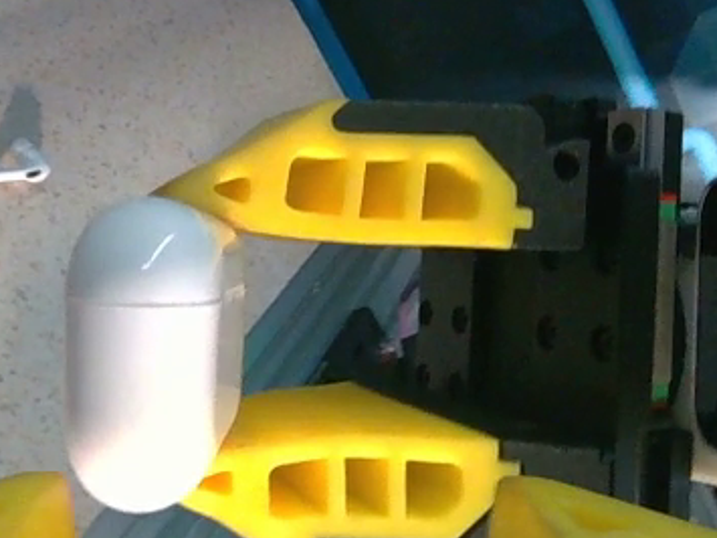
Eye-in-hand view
**Is pixel (x=198, y=361) or pixel (x=31, y=23) the nearer one?**
Pixel (x=198, y=361) is closer.

**how much deeper in the frame is pixel (x=287, y=71) than pixel (x=655, y=443)
Measure in m.**
That's about 0.460 meters.

**Estimate the distance that separates pixel (x=198, y=361) and pixel (x=505, y=150). Measure in m.**
Best guess: 0.068 meters.

**Could you estimate how much farther pixel (x=505, y=150) is from the camera than pixel (x=209, y=411), in m?**
Estimated 0.032 meters.

**What distance separates pixel (x=259, y=361) from the camera, in m?**
Its depth is about 0.485 meters.

**Not the pixel distance, the real one: how far is pixel (x=259, y=361) from pixel (x=287, y=71), in m?**
Just about 0.250 meters.

**Could you tell me how far apart pixel (x=655, y=443) and pixel (x=209, y=411) really are, in m?**
The distance is about 0.090 meters.

